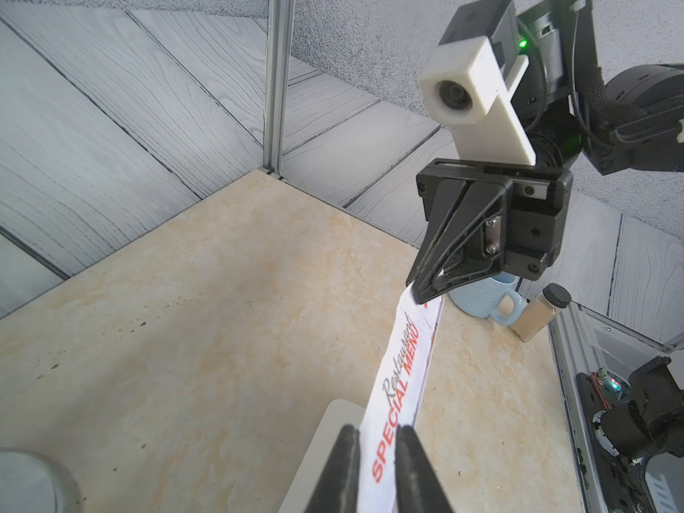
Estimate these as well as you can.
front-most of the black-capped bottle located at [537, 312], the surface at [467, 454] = surface at [467, 454]
